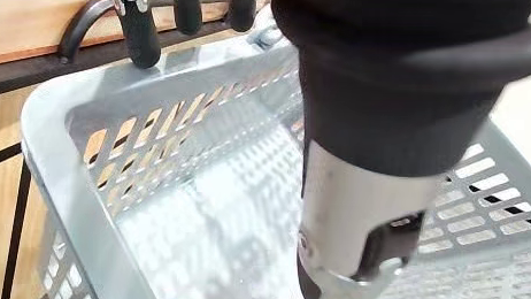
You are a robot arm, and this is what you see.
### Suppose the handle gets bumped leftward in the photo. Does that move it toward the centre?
No.

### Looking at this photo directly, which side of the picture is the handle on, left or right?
Left.

